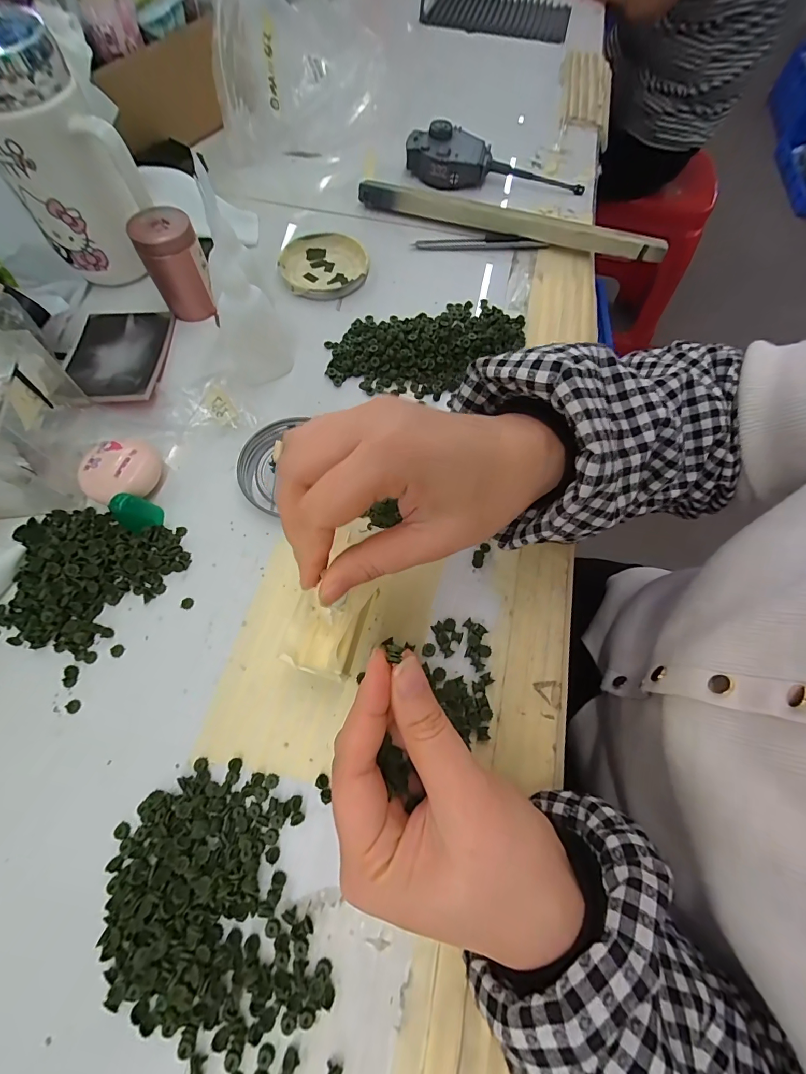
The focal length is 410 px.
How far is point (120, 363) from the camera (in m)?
0.312
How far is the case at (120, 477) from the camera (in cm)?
27.0
